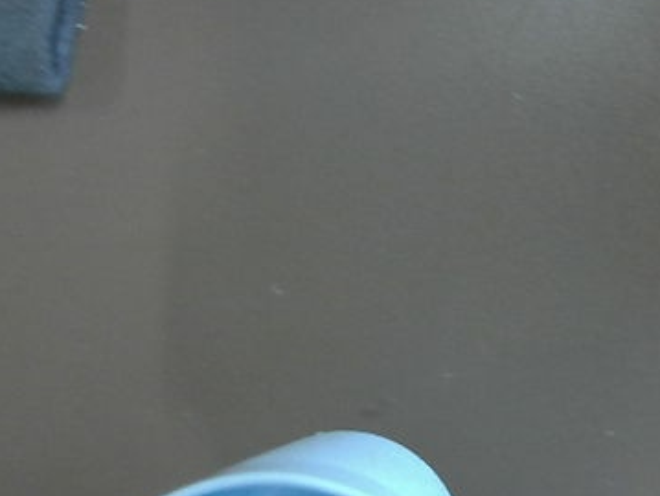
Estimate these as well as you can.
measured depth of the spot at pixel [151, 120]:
10.5 in
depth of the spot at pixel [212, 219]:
10.2 in
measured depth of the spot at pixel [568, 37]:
9.8 in
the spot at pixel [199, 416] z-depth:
10.0 in
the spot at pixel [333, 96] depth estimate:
10.2 in
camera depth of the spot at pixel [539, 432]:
9.4 in
